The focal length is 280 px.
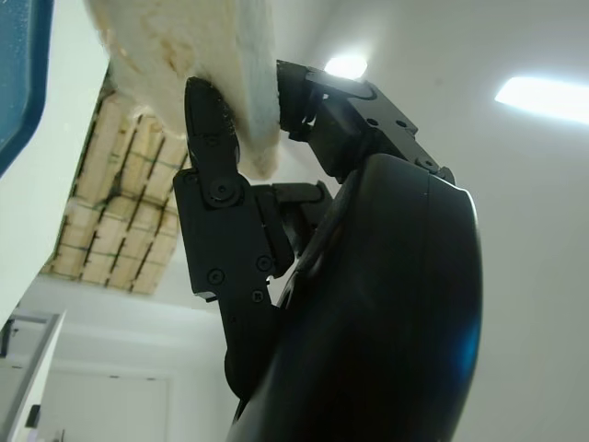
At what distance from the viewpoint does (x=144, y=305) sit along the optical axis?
3664 millimetres

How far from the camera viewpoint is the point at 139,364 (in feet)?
12.666

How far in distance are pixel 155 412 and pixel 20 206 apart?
4.276 m

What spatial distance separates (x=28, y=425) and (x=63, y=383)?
2771mm

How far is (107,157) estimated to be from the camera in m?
2.726

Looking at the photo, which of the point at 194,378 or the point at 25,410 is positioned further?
the point at 194,378

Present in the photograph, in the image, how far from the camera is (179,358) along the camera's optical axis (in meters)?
4.158

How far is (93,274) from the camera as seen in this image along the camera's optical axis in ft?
10.629

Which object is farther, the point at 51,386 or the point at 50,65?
the point at 51,386

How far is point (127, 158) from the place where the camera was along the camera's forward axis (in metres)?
3.122

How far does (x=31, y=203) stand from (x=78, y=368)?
4.197m

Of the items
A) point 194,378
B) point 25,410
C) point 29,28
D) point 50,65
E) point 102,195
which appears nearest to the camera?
point 29,28

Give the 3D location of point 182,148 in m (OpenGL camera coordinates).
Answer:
(-1.210, 0.802, -3.280)

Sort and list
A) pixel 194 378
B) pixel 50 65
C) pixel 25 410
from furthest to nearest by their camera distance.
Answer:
pixel 194 378 > pixel 25 410 > pixel 50 65

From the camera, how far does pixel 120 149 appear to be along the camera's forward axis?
2.874 meters

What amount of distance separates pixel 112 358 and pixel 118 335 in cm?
35.1

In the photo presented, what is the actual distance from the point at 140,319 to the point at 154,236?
130.5 centimetres

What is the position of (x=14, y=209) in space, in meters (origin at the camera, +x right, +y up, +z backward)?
(-0.299, 0.008, -0.300)

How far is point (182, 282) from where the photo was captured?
147.07 inches

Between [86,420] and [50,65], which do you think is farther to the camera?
[86,420]

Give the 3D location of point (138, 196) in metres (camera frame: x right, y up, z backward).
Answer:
(-1.766, 0.238, -3.336)

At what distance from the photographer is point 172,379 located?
391.1 centimetres

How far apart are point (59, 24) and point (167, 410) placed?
4544 millimetres
